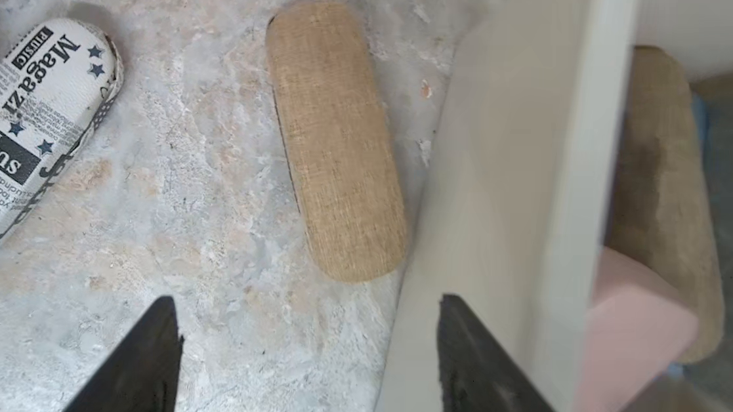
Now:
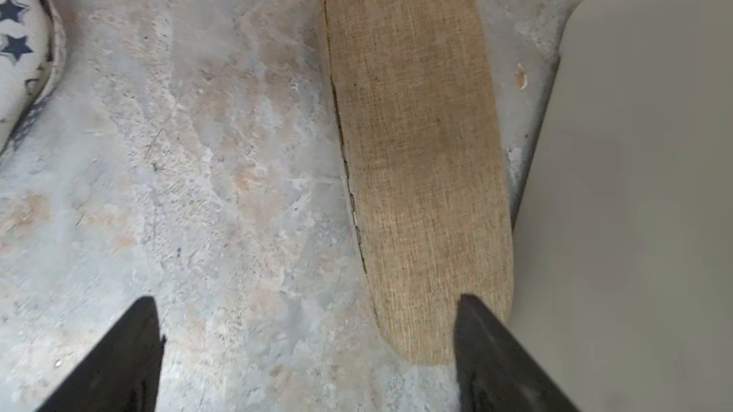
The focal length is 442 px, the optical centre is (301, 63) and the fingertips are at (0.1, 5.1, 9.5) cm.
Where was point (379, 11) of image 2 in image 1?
[293, 41]
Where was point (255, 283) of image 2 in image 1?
[233, 225]
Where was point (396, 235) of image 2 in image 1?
[309, 179]
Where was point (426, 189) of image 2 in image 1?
[327, 149]
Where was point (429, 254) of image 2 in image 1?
[332, 193]
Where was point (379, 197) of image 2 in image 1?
[297, 155]
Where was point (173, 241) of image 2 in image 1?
[181, 193]
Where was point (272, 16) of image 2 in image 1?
[243, 54]
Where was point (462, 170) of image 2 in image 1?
[351, 137]
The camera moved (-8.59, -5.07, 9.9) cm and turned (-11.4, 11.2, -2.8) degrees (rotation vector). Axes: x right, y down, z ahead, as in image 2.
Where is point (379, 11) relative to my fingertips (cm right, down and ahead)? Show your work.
Match in image 1: (293, 41)
Lens distortion: small
Without the rotation = (293, 41) rotated by (11.4, -11.2, 2.8) degrees = (207, -54)
Disparity in x = 207 - 379 = -172 px
Pixels from centre = 207 - 301 = -94 px
Depth = (focal length × move right - pixels from centre × move ahead) / disparity = (442 × (-8.59) - (-94) × 9.9) / (-172) = (-3796.78 - (-930.6)) / (-172) = -2866.18 / (-172) = 16.7 cm
Right of the camera ≈ 3.0 cm
Down from the camera ≈ -1.8 cm
Offset = (right, down, depth) - fingertips = (3.0, -1.8, 16.7) - (0.1, 5.1, 9.5) = (2.9, -6.9, 7.2) cm
If I closed now, would that point be between the fingertips? no
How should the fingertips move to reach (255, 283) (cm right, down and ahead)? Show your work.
Match in image 1: (233, 225)
Lens distortion: small
Without the rotation = (233, 225) rotated by (11.4, -11.2, 2.8) degrees = (141, 131)
Disparity in y = 131 - 283 = -152 px
Pixels from centre = 131 - 63 = 68 px
Depth = (focal length × move down - pixels from centre × move ahead) / disparity = (442 × (-5.07) - 68 × 9.9) / (-152) = (-2240.94 - 673.2) / (-152) = -2914.14 / (-152) = 19.2 cm
Right of the camera ≈ -2.0 cm
Down from the camera ≈ 8.8 cm
Offset = (right, down, depth) - fingertips = (-2.0, 8.8, 19.2) - (0.1, 5.1, 9.5) = (-2.1, 3.7, 9.7) cm
If I closed now, would that point be between the fingertips? no
